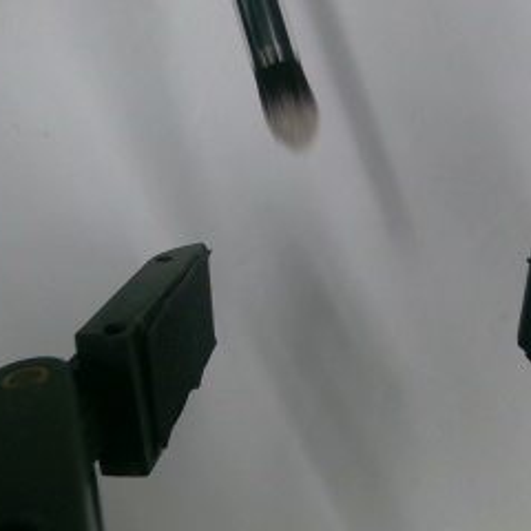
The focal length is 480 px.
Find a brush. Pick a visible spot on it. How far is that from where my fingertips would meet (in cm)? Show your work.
Where the fingertips would meet: pixel (366, 293), depth ≈ 11.2 cm
Brush: pixel (288, 105), depth ≈ 14.3 cm
Forward = object depth - fingertip depth = 14.3 - 11.2 = 3.1 cm
Right of the fingertips ≈ -2.1 cm
Down from the fingertips ≈ -5.4 cm
Distance = √(forward² + right² + down²) = √(3.1² + (-2.1)² + (-5.4)²) = 6.6 cm
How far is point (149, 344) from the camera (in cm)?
7.1
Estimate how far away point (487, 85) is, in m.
0.149
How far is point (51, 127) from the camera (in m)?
0.137
